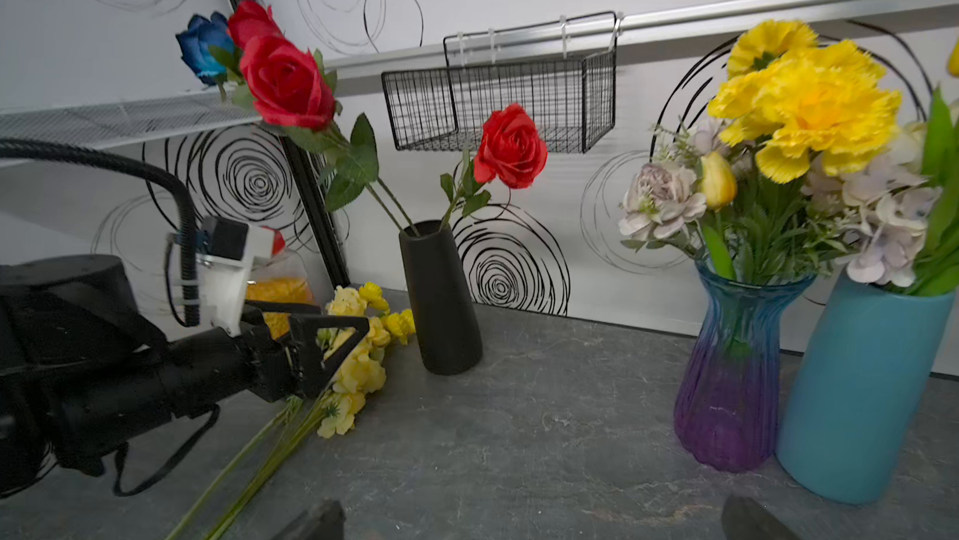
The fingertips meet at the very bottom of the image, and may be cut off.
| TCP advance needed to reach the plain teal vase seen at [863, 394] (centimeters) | 20.3 |
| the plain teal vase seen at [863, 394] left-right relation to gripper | right |
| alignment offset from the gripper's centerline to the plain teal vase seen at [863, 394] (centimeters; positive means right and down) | 28.0, 13.2 |
